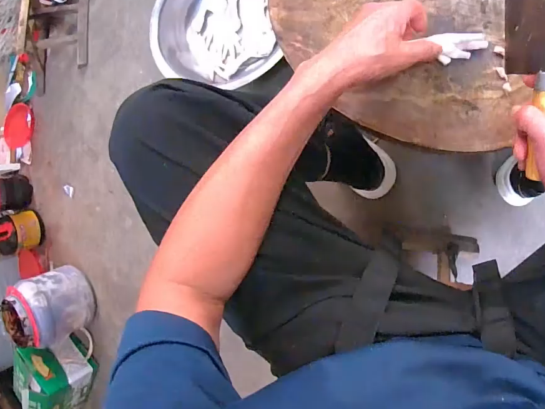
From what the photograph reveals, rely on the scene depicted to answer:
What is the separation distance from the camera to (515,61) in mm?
305

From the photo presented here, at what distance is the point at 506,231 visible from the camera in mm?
655

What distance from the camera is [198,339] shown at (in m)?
0.250

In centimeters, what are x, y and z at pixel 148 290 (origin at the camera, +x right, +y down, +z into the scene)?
(-10.2, 6.5, 28.8)

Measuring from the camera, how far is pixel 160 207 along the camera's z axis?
32.9 centimetres

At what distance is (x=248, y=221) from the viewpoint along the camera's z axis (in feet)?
1.011

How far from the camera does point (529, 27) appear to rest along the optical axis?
0.269 m

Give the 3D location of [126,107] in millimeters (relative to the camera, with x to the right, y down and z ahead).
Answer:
(-144, -88, 339)

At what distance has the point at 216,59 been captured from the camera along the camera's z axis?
79.3cm

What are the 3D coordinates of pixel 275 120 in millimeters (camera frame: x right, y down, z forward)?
(1, -66, 302)

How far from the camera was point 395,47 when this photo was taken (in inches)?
12.08

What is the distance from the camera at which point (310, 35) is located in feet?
1.340
